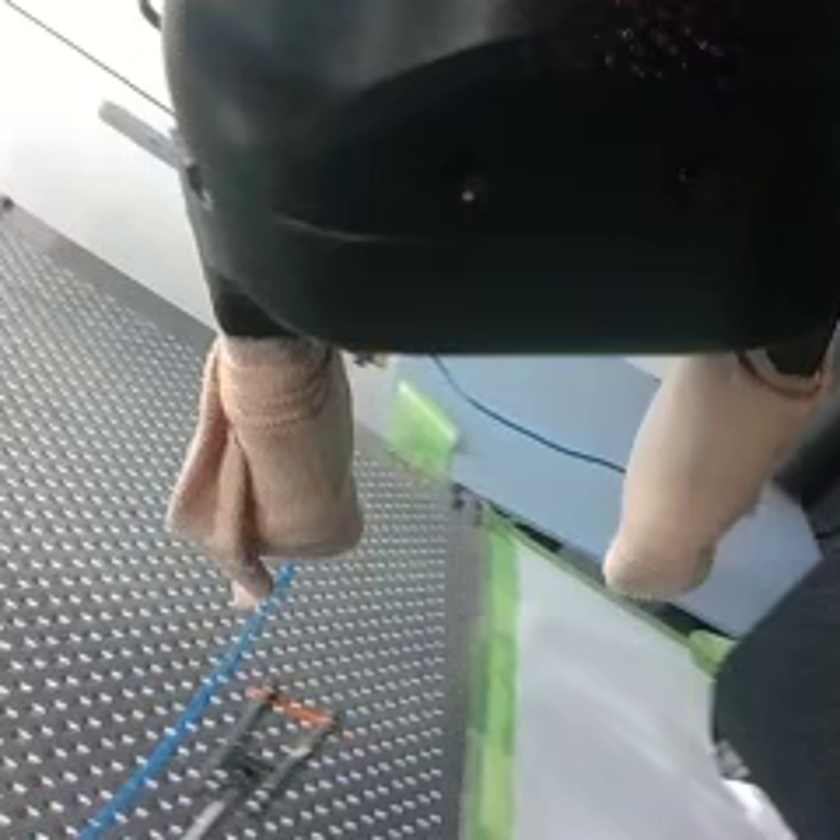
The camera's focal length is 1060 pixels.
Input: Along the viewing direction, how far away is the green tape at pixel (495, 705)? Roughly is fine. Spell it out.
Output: eighty-three centimetres
